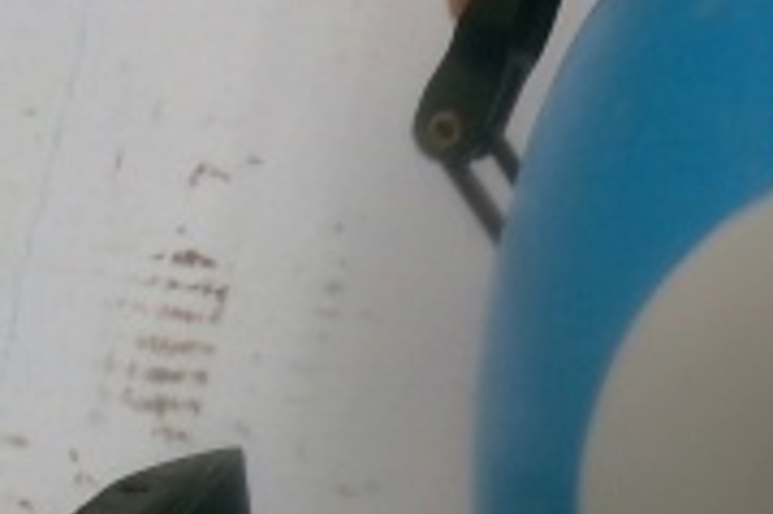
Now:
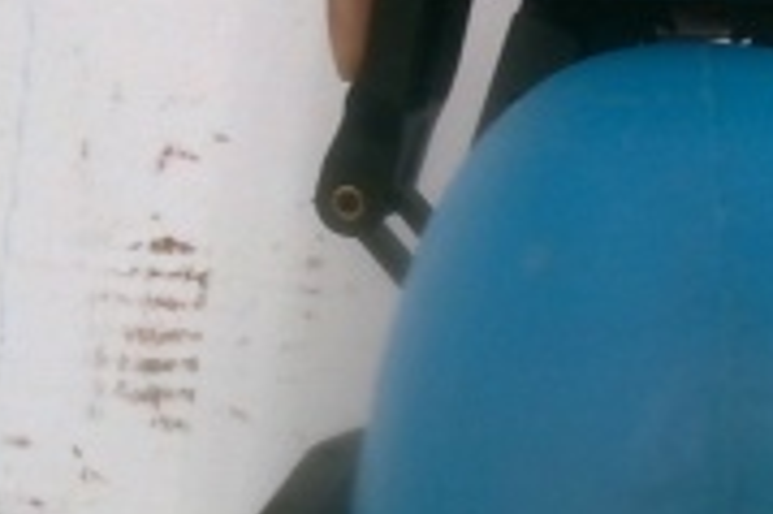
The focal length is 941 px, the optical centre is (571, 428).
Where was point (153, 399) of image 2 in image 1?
[157, 408]
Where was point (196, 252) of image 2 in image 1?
[218, 267]
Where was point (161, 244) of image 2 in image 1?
[184, 256]
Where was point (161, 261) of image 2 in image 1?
[182, 273]
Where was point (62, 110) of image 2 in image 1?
[102, 121]
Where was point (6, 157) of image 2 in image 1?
[40, 162]
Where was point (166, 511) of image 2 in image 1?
out of view
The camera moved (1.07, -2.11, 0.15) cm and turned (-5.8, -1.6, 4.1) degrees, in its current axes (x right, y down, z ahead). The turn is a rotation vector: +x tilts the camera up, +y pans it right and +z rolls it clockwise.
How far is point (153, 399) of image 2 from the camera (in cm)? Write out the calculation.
Match in image 1: (157, 408)
Lens distortion: small
Without the rotation = (157, 408) rotated by (5.8, 1.6, -4.1) degrees = (182, 342)
Disparity in y = 342 − 399 = -57 px
Pixels from centre = 342 − 428 = -86 px
Depth = (focal length × move down − pixels from centre × move ahead) / disparity = (941 × (-2.11) − (-86) × 0.15) / (-57) = (-1985.51 − (-12.9)) / (-57) = -1972.61 / (-57) = 34.6 cm
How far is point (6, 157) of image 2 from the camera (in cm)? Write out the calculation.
Match in image 1: (40, 162)
Lens distortion: small
Without the rotation = (40, 162) rotated by (5.8, 1.6, -4.1) degrees = (36, 100)
Disparity in y = 100 − 157 = -57 px
Pixels from centre = 100 − 428 = -328 px
Depth = (focal length × move down − pixels from centre × move ahead) / disparity = (941 × (-2.11) − (-328) × 0.15) / (-57) = (-1985.51 − (-49.2)) / (-57) = -1936.31 / (-57) = 34.0 cm
